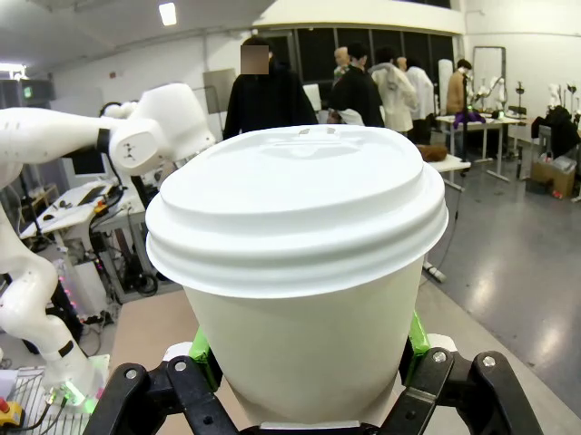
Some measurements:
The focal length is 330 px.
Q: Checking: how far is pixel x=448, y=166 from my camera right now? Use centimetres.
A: around 178 centimetres
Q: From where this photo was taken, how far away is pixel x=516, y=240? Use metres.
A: around 2.55 metres
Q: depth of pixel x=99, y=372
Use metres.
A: around 0.81 metres
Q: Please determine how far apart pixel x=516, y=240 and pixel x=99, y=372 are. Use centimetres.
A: around 319 centimetres
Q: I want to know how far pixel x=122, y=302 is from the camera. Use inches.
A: around 89 inches
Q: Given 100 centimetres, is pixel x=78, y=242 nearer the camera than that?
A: no
